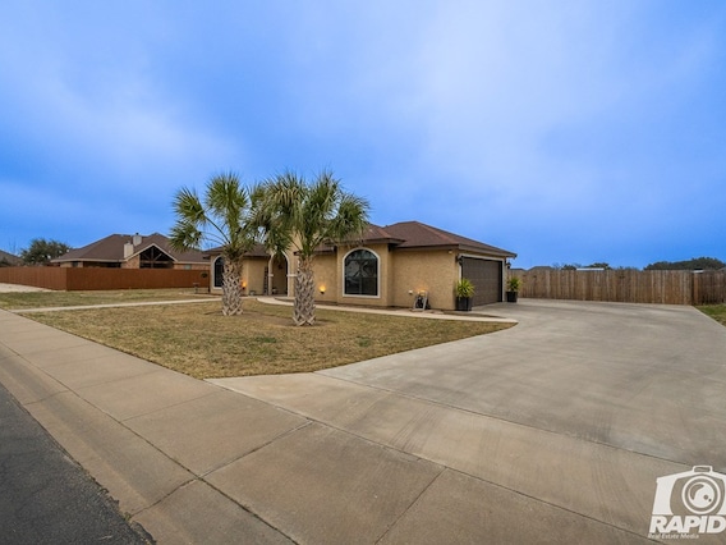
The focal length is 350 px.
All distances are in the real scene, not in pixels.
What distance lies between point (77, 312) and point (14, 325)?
114 inches

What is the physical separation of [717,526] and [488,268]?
17137mm

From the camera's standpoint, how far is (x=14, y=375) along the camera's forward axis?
546 centimetres

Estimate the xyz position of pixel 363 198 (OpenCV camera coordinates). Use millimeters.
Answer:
(1, -2298, 11083)

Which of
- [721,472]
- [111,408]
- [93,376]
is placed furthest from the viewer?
[93,376]

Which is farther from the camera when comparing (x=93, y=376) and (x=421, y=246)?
(x=421, y=246)

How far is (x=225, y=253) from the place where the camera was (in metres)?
12.8

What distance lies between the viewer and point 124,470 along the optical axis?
9.47 ft

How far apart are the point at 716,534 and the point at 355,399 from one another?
312cm

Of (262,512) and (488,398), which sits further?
(488,398)

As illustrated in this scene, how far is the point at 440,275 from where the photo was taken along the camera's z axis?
1564cm

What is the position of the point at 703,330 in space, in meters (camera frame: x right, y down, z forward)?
(9.55, 1.63, 10.45)

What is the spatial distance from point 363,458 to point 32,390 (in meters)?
4.96

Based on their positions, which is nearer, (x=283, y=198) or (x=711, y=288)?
(x=283, y=198)

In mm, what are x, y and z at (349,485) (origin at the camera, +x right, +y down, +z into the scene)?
(-106, 1606, 2674)

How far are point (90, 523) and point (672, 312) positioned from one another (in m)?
19.3

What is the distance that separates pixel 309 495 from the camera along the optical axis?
2534 mm

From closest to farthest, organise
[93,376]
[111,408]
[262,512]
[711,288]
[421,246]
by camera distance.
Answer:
1. [262,512]
2. [111,408]
3. [93,376]
4. [421,246]
5. [711,288]

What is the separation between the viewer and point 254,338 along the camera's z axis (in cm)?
847

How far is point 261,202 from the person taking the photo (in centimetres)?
1206

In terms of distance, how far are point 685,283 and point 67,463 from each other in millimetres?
24918

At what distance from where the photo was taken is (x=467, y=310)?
15.2 m

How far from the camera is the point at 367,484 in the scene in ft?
8.85
